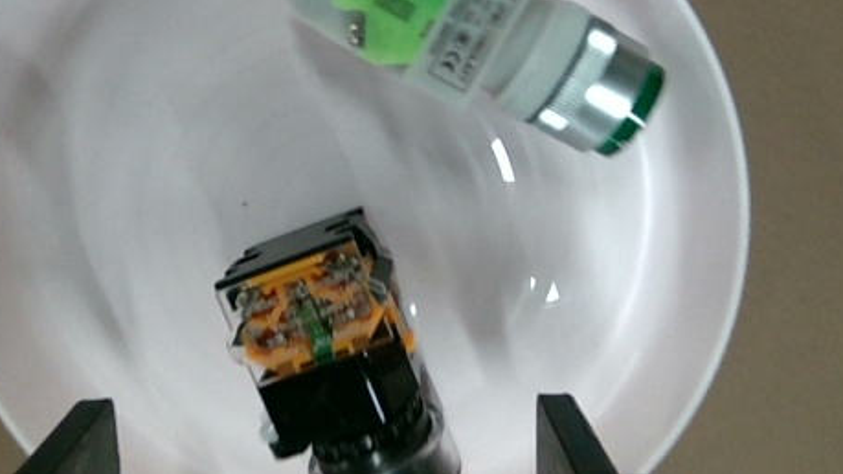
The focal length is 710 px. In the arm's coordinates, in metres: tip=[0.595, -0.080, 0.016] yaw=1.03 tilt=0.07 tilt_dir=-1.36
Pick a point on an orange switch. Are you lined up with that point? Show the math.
Orange switch: pixel (322, 340)
Where the gripper would land: (326, 408)
Error right in the image ≈ 0.000 m
Error up in the image ≈ 0.020 m
Image right, in the arm's axes = (cos(yaw), sin(yaw)) = (cos(1.03), sin(1.03)) = (0.515, 0.857)
Image up, in the arm's axes = (-sin(yaw), cos(yaw)) = (-0.857, 0.515)
Move = error right * image right + error up * image up = 0.000 * (0.515, 0.857) + 0.020 * (-0.857, 0.515) = (-0.017, 0.010) m
Goal = tip + move = (0.595, -0.080) + (-0.017, 0.010) = (0.578, -0.070) m
Distance to move = sqrt((-0.017)^2 + 0.010^2) = 0.01972 m
Lined up (within 0.02 m)? 0.01972 < 0.02, so yes
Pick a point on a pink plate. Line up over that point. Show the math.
Pink plate: pixel (111, 164)
Where the gripper would land: (326, 408)
Error right in the image ≈ -0.054 m
Error up in the image ≈ 0.054 m
Image right, in the arm's axes = (cos(yaw), sin(yaw)) = (cos(1.03), sin(1.03)) = (0.515, 0.857)
Image up, in the arm's axes = (-sin(yaw), cos(yaw)) = (-0.857, 0.515)
Move = error right * image right + error up * image up = -0.054 * (0.515, 0.857) + 0.054 * (-0.857, 0.515) = (-0.074, -0.018) m
Goal = tip + move = (0.595, -0.080) + (-0.074, -0.018) = (0.521, -0.098) m
Distance to move = sqrt((-0.074)^2 + (-0.018)^2) = 0.076 m
Lined up before moving (within 0.02 m)? 0.076 >= 0.02, so no
